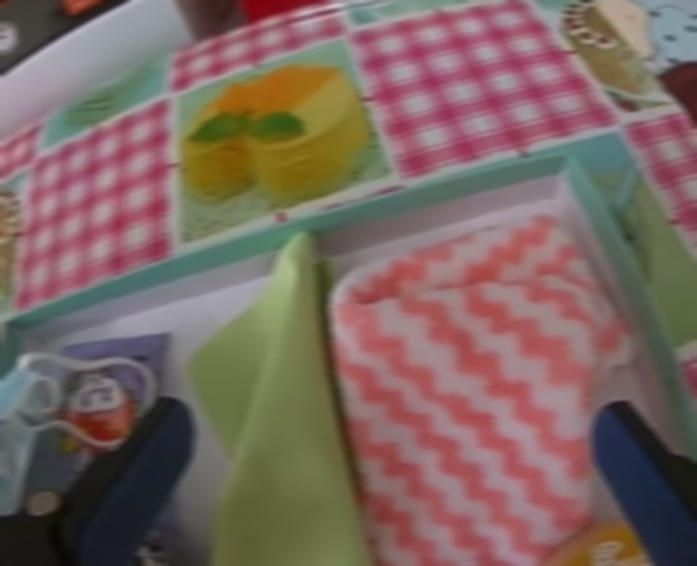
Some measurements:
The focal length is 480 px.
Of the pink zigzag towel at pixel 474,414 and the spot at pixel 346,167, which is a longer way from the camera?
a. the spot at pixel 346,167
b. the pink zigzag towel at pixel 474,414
a.
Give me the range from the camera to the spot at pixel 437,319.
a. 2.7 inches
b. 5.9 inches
b.
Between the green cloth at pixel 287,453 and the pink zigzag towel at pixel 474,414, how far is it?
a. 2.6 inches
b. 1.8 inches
a.
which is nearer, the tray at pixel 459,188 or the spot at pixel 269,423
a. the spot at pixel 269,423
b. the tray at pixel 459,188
a.
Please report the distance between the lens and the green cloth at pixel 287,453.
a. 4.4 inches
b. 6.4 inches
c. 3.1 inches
b.
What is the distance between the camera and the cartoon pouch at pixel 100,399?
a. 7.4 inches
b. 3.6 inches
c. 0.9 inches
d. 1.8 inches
a.
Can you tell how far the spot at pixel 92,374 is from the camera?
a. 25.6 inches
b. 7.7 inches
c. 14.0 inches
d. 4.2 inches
b.
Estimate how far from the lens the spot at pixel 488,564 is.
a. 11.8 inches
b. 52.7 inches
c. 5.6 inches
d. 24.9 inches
c.
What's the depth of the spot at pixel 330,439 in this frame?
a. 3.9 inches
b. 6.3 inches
b.
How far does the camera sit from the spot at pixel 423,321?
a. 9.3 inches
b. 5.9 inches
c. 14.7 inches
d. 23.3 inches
b.
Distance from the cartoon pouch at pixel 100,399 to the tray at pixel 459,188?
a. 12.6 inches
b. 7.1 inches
b.
